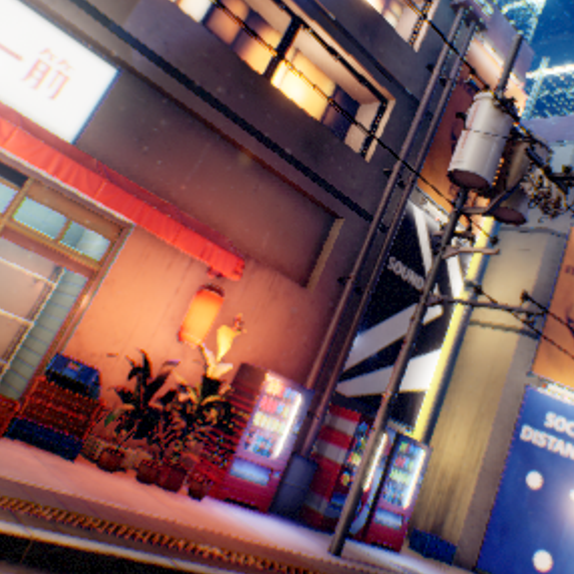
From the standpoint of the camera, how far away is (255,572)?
24.1 feet

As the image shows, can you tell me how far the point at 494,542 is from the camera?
15720mm

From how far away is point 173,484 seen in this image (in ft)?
33.6

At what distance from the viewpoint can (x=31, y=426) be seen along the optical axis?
9394 mm

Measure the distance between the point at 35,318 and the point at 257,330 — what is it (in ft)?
12.3

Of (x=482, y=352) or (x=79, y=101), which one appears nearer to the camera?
(x=79, y=101)

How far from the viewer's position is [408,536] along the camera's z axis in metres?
17.1

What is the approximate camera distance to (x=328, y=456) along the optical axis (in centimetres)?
1277

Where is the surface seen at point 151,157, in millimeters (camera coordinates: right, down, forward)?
(-2201, -2225, 10895)

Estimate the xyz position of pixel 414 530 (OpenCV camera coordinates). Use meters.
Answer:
(3.03, 5.42, 15.63)

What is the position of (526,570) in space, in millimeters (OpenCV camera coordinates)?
(5627, 6400, 15523)

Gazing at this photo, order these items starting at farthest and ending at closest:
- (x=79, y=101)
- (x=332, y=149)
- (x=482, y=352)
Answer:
(x=482, y=352), (x=332, y=149), (x=79, y=101)

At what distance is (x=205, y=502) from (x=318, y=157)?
626 cm

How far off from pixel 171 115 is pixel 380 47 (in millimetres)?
5004

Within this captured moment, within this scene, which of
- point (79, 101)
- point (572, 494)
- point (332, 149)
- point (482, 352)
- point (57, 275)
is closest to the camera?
point (79, 101)

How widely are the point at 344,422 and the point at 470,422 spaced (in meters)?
5.62

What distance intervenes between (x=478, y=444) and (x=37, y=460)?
11316 millimetres

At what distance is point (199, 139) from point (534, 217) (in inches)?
432

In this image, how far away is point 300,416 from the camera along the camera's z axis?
11772 mm

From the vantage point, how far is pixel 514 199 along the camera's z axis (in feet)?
36.0

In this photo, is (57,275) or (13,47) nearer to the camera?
(13,47)

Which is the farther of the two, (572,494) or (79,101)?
(572,494)

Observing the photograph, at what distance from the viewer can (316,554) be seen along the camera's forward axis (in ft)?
32.1
